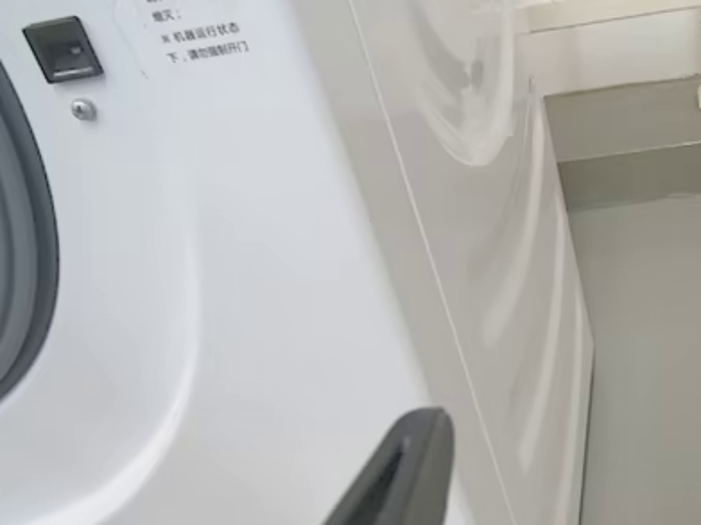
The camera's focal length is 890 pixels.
> How far is the spot at [196, 464] to the spot at [493, 266], in cm?
~19.6 centimeters
> depth of the spot at [676, 165]
Answer in cm.
~110.7 centimeters
> Check whether the spot at [79, 335] lies at a greater depth than the spot at [493, 266]. Yes or no?
no
> i need the depth for the spot at [515, 305]
Answer in cm.
~55.0 centimeters
> How far is it from the spot at [640, 414] over to the spot at [676, 165], in cm?
~45.7 centimeters
> Is it the spot at [260, 413] or the spot at [640, 414] that's closer to the camera?
the spot at [260, 413]
